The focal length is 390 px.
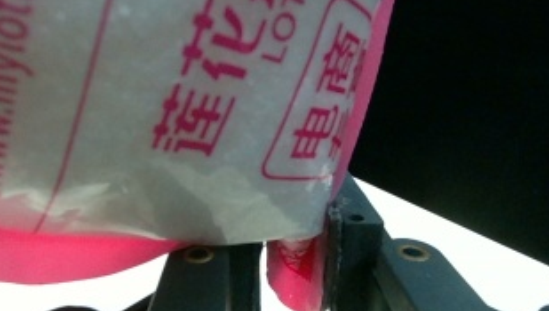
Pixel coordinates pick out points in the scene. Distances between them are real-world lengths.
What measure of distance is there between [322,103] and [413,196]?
263 millimetres

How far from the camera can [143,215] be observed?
0.066 metres

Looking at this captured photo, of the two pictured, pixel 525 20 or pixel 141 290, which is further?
pixel 525 20

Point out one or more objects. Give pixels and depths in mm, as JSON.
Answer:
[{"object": "printed bag", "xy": [143, 86], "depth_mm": 52}]

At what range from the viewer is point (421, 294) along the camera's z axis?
0.062 meters

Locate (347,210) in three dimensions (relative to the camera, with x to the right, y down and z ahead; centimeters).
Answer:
(1.5, 1.1, 8.0)

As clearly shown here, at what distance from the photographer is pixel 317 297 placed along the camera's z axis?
0.084 meters

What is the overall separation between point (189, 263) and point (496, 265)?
250 millimetres

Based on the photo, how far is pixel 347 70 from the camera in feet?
0.219

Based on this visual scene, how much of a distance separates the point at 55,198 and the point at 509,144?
0.284m

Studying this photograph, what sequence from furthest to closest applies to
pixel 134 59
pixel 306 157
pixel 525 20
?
pixel 525 20 > pixel 306 157 > pixel 134 59

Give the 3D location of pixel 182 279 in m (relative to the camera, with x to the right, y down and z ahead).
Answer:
(-0.016, 0.021, 0.065)

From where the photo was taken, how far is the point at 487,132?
273 mm

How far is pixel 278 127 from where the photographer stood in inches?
2.54

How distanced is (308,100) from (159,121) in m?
0.024

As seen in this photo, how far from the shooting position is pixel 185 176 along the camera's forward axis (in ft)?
0.207

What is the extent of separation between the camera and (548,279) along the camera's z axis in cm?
25.0

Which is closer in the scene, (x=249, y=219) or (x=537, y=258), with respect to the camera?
(x=249, y=219)
